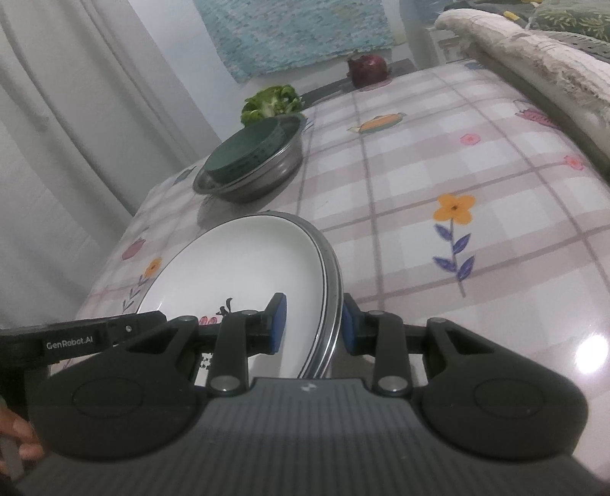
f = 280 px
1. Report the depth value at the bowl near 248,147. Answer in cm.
31.9
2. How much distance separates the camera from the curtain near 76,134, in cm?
104.0
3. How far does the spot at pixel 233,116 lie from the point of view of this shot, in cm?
191.4
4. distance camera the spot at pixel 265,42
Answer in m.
1.709
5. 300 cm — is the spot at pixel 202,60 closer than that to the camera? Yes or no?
yes
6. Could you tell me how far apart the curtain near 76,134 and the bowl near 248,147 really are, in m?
1.404
